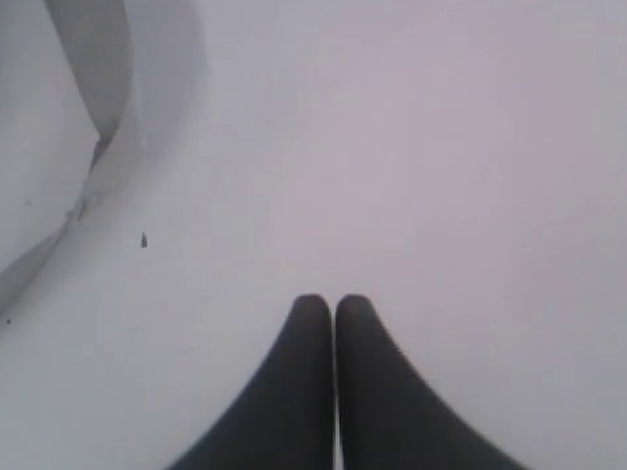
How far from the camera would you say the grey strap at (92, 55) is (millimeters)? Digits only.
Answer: 220
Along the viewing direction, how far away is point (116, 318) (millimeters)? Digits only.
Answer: 234
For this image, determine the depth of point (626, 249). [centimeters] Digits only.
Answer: 23.8
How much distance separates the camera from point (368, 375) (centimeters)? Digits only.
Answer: 9.0
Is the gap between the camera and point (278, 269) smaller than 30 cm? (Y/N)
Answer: Y
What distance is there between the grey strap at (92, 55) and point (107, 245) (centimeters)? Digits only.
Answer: 6.5
